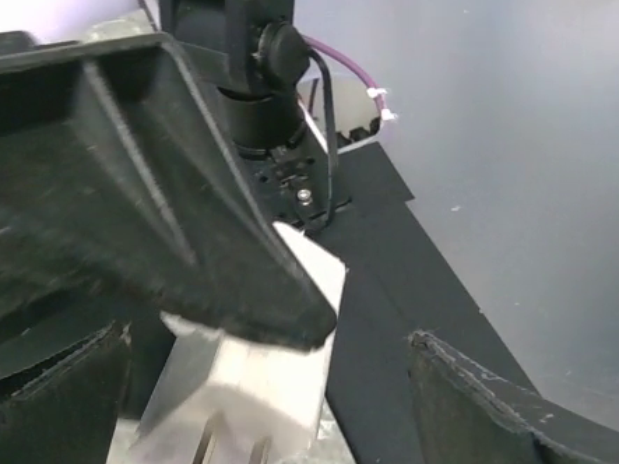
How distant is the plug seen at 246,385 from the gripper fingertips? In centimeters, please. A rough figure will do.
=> approx. 3 cm
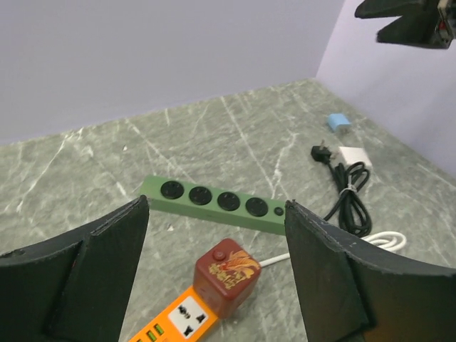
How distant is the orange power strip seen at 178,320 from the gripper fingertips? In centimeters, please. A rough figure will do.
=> approx. 22 cm
